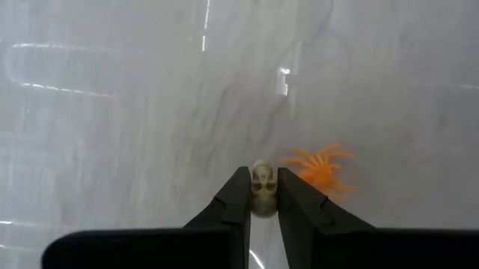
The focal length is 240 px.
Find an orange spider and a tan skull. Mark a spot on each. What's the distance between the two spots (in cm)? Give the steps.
Orange spider: at (315, 174), depth ~ 11.6 cm
Tan skull: at (263, 180), depth ~ 10.1 cm
Offset in the image plane ~ 2.6 cm
Depth offset = 11.6 - 10.1 = 1.5 cm
Straight-line distance = sqrt(offset in the image plane**2 + depth offset**2) = sqrt(2.6**2 + 1.5**2) = 3.0 cm
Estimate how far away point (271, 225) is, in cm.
12.0
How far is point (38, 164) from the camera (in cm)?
12.3
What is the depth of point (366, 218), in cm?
11.9
